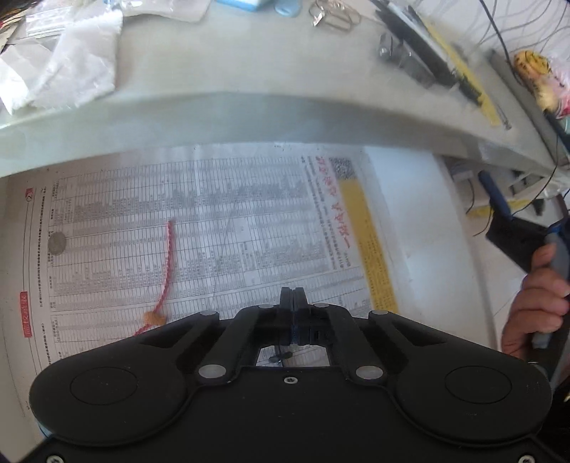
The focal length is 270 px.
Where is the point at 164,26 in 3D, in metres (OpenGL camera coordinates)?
(-0.062, 0.101, -0.091)

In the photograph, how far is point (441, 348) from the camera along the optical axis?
0.214 feet

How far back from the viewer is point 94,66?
73mm

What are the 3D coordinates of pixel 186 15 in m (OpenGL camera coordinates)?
(-0.054, 0.111, -0.096)

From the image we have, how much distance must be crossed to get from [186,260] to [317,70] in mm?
159

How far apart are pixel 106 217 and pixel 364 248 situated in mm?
234

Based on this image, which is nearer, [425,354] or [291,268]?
[425,354]

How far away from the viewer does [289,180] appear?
9.67 inches

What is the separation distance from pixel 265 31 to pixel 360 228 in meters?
0.20

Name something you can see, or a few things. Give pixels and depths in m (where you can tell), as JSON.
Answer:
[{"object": "coin", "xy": [57, 243]}, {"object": "red braided cord", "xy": [170, 256]}, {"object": "orange bead", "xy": [153, 317], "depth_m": 0.170}, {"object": "newspaper", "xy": [249, 221], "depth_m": 0.220}, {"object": "open drawer", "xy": [406, 213]}]

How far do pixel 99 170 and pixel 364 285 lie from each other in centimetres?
26.4

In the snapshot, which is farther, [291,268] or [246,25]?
[291,268]

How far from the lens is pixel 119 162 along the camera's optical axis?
7.63 inches

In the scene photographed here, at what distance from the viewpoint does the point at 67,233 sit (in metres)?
0.16

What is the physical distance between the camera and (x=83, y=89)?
0.236ft

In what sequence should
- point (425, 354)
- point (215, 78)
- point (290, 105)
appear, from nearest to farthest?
point (425, 354) → point (215, 78) → point (290, 105)

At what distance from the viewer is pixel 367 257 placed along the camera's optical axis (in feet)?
0.82

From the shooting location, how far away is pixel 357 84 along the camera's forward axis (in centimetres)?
13.2
